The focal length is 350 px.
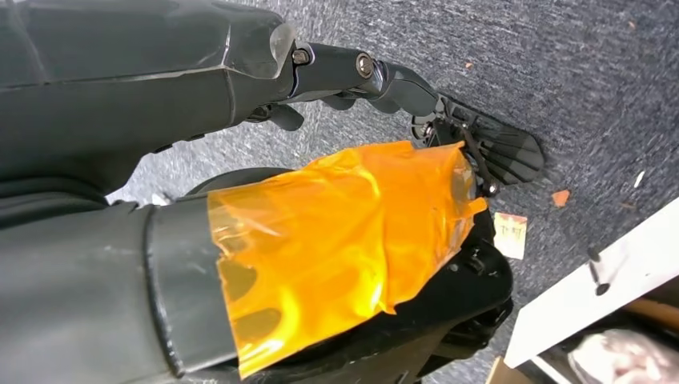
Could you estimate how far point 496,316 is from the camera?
24.3 cm

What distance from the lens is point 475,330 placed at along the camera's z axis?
239 millimetres

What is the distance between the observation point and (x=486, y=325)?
0.241m

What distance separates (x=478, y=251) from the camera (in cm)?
28.1

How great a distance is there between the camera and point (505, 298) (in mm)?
237

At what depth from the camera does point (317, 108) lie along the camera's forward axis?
0.758 meters
